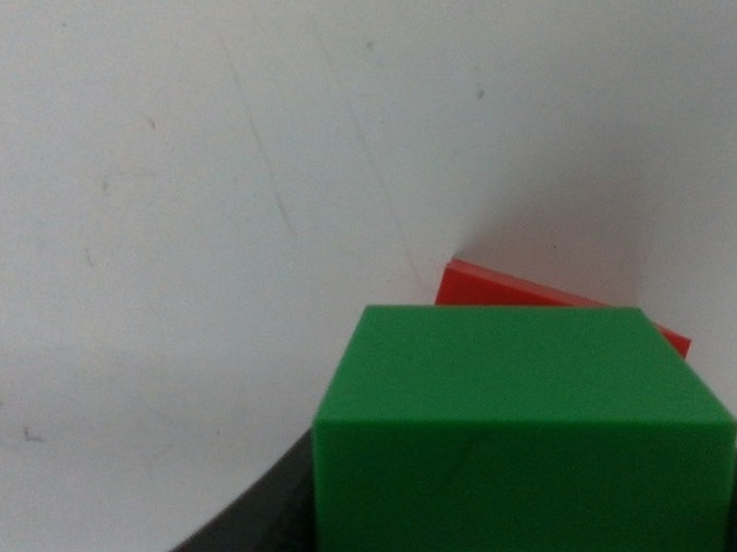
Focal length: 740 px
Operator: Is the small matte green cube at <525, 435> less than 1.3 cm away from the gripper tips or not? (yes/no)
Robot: no
